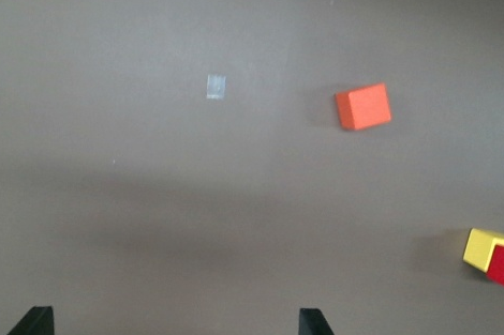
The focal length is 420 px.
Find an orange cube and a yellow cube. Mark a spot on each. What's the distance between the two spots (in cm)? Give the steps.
Orange cube: pixel (364, 107), depth: about 52.9 cm
Yellow cube: pixel (483, 241), depth: about 58.1 cm
Offset across the image: about 26.3 cm
Depth offset = 58.1 - 52.9 = 5.2 cm
Distance = sqrt(offset across the image^2 + depth offset^2) = sqrt(26.3^2 + 5.2^2) = 26.8 cm
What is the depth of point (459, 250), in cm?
61.2
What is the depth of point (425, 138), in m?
0.586
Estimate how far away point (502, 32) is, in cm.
57.0
